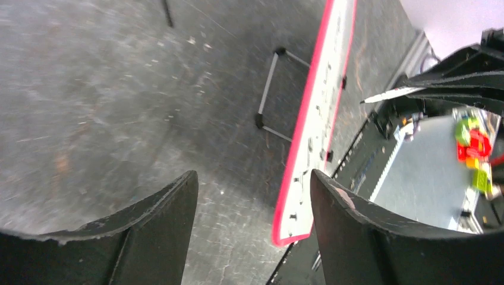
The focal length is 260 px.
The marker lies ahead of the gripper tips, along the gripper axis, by 0.183 m.
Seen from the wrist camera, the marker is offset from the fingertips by 0.190 m to the right.
